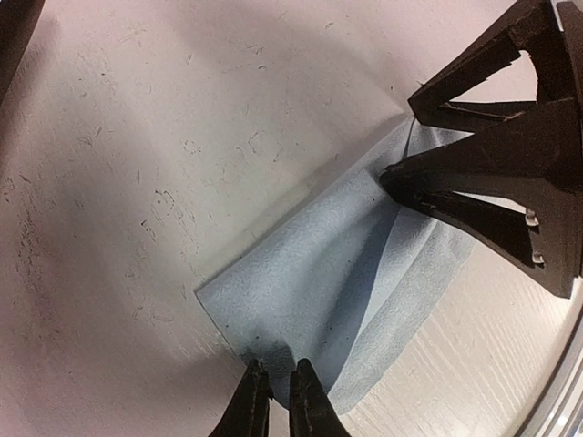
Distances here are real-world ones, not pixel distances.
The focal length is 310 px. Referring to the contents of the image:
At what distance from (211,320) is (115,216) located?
0.048 meters

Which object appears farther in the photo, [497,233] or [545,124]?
[497,233]

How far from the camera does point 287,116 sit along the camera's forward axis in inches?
4.62

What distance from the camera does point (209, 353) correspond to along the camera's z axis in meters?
0.094

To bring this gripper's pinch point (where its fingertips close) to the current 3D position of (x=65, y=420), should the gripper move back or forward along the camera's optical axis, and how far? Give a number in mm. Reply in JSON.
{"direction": "back", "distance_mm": 18}

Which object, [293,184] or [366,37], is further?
[366,37]

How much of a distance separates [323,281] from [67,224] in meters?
0.092

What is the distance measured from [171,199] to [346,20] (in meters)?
0.124

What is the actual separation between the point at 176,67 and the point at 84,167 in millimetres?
53

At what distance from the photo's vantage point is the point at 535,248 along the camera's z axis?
0.072 meters

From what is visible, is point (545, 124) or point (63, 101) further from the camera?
point (63, 101)

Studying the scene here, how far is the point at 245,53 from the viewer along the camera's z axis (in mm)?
119

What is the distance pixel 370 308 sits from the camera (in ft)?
0.358

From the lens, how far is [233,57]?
0.117 m

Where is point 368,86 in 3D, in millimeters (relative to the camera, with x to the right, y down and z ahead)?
(39, -58, 131)

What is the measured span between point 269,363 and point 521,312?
142 millimetres

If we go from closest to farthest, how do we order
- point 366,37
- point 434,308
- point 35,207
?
point 35,207
point 434,308
point 366,37

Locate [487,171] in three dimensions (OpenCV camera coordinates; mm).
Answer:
(48, -10, 63)

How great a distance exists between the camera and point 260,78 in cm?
11.8

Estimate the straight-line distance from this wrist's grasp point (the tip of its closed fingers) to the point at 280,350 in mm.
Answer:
8

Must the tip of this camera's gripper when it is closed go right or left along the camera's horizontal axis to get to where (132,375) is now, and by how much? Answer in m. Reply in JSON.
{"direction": "left", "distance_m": 0.049}

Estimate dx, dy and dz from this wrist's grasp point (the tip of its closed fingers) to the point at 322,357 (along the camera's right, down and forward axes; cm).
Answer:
(1.4, -0.2, 0.8)

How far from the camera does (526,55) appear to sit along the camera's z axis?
0.193 metres

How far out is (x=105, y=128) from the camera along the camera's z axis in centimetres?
9.9

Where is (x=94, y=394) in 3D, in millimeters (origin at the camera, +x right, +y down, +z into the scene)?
(-65, 62, 80)

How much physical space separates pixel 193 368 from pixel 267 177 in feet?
0.233

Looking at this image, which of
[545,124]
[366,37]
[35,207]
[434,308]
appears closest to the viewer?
[545,124]
